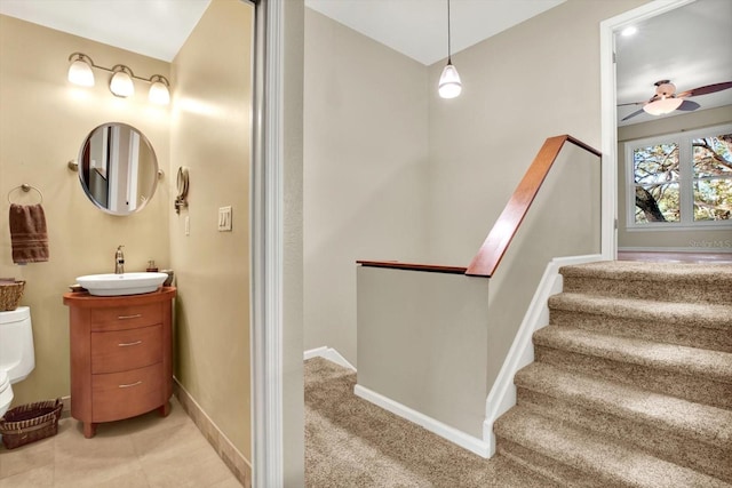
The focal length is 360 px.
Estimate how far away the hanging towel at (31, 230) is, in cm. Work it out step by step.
Edge pixels: (26, 204), (31, 263)
Real span ≈ 35.0 cm
Apparent span = sqrt((31 - 26)^2 + (263 - 204)^2) = 59 px
Depth = focal length * real span / apparent span = 360 * 35.0 / 59 = 213.6 cm
